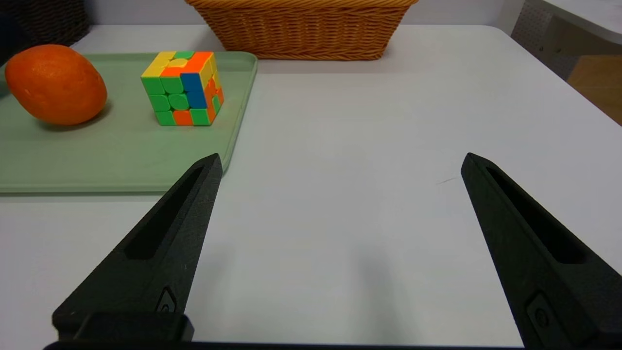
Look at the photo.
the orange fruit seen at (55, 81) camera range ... 0.29 m
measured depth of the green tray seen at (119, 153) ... 0.29 m
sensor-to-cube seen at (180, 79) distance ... 0.29 m
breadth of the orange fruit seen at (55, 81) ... 0.07 m
